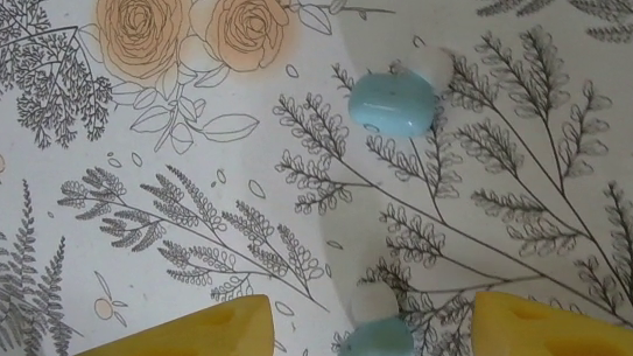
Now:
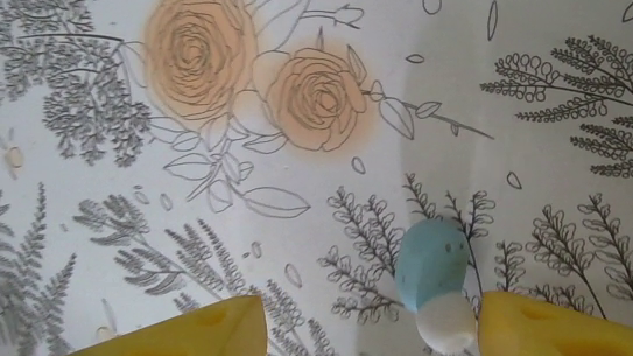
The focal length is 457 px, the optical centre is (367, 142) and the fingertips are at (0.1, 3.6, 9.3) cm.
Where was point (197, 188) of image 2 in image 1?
[161, 137]
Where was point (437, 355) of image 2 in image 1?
[392, 221]
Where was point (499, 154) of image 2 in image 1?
[402, 24]
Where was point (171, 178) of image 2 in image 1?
[138, 135]
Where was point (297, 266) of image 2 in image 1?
[258, 180]
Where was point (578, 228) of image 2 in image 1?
[480, 66]
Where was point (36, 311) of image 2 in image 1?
[36, 304]
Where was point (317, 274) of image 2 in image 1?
[276, 181]
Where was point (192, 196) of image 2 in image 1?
[159, 146]
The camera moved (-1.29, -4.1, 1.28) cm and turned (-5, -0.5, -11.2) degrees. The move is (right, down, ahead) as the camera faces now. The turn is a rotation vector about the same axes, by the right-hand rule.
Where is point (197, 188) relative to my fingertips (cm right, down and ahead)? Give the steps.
In image 1: (161, 137)
Lens distortion: small
With the camera's turn undone = (161, 137) rotated by (5, 0.5, 11.2) degrees = (173, 57)
Disparity in y = 57 - 188 = -131 px
Pixels from centre = 57 - 142 = -85 px
Depth = (focal length * move down - pixels from centre * move ahead) / disparity = (457 * (-4.1) - (-85) * 1.28) / (-131) = (-1873.7 - (-108.8)) / (-131) = -1764.9 / (-131) = 13.5 cm
Right of the camera = (x - centre x) * depth / focal length = (197 - 367) * 13.5 / 457 = -5.0 cm
Down from the camera = (y - centre y) * depth / focal length = (188 - 142) * 13.5 / 457 = 1.4 cm
From the fingertips = (right, down, depth) - fingertips = (-5.0, 1.4, 13.5) - (0.1, 3.6, 9.3) = (-5.1, -2.2, 4.2) cm
Is that point where the fingertips would close? no
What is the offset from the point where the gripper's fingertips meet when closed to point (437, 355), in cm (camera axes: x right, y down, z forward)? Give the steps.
In image 1: (392, 221)
Lens distortion: small
With the camera's turn undone = (392, 221) rotated by (5, 0.5, 11.2) degrees = (384, 184)
Disparity in y = 184 - 355 = -171 px
Pixels from centre = 184 - 142 = 42 px
Depth = (focal length * move down - pixels from centre * move ahead) / disparity = (457 * (-4.1) - 42 * 1.28) / (-171) = (-1873.7 - 53.76) / (-171) = -1927.46 / (-171) = 11.3 cm
Right of the camera = (x - centre x) * depth / focal length = (437 - 367) * 11.3 / 457 = 1.7 cm
Down from the camera = (y - centre y) * depth / focal length = (355 - 142) * 11.3 / 457 = 5.3 cm
From the fingertips = (right, down, depth) - fingertips = (1.7, 5.3, 11.3) - (0.1, 3.6, 9.3) = (1.6, 1.7, 2.0) cm
Is that point where the fingertips would close? no
